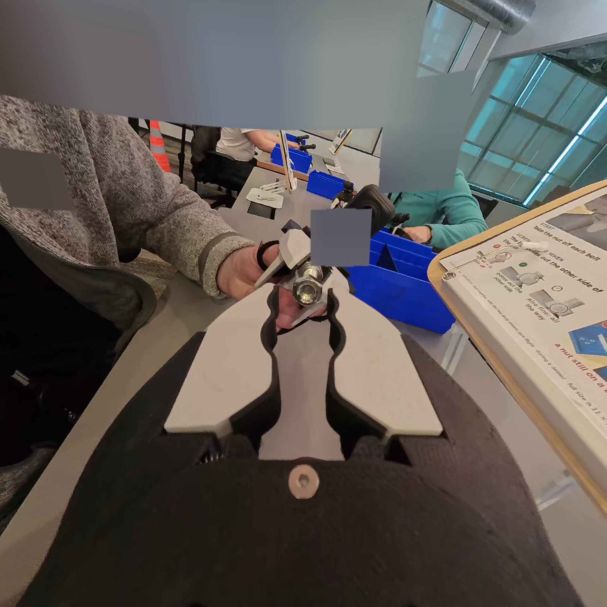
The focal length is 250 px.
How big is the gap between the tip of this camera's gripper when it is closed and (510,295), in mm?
215

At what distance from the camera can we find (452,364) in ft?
1.05

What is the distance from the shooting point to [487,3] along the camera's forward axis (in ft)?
10.44

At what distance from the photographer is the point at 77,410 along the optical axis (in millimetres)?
259

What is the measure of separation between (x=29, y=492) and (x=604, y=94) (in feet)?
23.52

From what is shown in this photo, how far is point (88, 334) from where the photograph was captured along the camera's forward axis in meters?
0.28

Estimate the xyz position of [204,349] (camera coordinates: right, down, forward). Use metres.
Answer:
(-0.033, 0.016, 0.086)

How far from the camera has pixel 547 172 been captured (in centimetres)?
475.6

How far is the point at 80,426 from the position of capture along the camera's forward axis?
0.22m

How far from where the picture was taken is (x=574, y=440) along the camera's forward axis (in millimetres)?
144

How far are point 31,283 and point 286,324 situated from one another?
9.13 inches

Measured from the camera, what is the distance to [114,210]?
340 millimetres

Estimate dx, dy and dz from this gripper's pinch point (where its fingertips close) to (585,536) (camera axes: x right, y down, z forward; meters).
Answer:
(0.305, 0.260, 0.131)

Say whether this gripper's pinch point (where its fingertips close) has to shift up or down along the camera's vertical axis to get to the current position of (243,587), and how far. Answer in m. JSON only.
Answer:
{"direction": "down", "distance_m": 0.050}

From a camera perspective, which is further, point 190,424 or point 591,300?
point 591,300

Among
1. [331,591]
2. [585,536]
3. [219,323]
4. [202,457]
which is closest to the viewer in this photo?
[331,591]

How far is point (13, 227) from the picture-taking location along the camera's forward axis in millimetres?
182

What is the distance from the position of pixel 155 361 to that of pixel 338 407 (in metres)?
0.29

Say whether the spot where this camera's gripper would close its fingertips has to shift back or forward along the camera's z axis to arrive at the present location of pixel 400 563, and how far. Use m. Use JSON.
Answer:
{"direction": "back", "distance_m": 0.104}

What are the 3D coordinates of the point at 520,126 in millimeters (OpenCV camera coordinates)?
(3802, -3093, 4461)

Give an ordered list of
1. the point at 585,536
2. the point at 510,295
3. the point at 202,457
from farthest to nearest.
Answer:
the point at 585,536 > the point at 510,295 > the point at 202,457

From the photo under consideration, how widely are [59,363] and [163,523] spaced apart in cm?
29.4

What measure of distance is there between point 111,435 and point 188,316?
32.1 centimetres

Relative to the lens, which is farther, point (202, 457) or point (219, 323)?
point (219, 323)

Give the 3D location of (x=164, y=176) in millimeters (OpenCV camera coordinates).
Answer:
(-209, -191, 381)

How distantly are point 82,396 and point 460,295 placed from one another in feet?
1.29

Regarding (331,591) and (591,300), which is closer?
(331,591)
